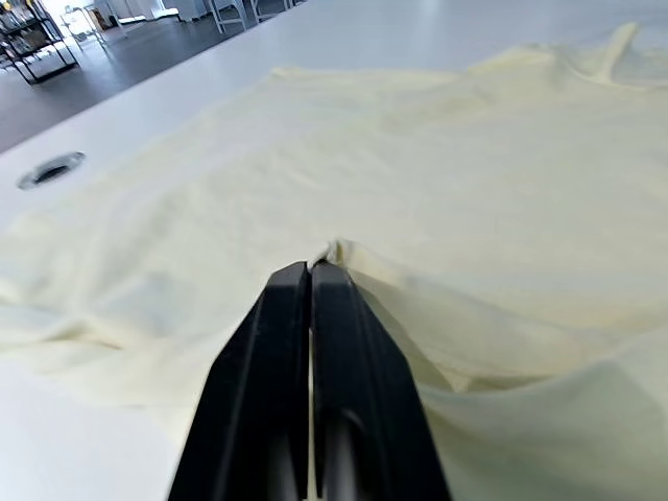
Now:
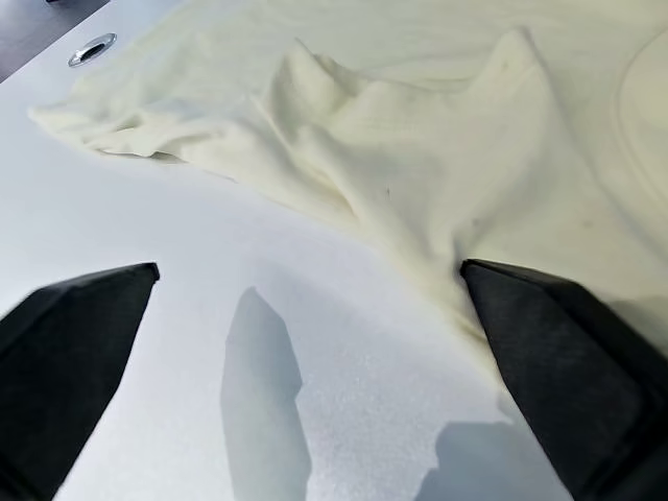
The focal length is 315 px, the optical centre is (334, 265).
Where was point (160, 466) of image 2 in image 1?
out of view
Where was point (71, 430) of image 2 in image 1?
on the gripper
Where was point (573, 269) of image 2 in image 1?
out of view
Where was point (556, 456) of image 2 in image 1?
on the gripper
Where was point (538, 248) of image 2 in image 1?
out of view
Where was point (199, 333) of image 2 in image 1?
out of view
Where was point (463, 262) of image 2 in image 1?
out of view
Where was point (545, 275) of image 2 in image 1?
out of view
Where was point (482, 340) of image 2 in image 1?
out of view
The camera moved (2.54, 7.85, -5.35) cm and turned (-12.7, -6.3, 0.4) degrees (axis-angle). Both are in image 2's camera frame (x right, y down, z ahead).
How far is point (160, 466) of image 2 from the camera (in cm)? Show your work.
Match in image 1: out of view, so can't triangulate
Depth by eye ≈ 10.1 cm
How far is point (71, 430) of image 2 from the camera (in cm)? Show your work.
Match in image 1: it moves with the camera, so can't triangulate
Depth by eye ≈ 6.4 cm
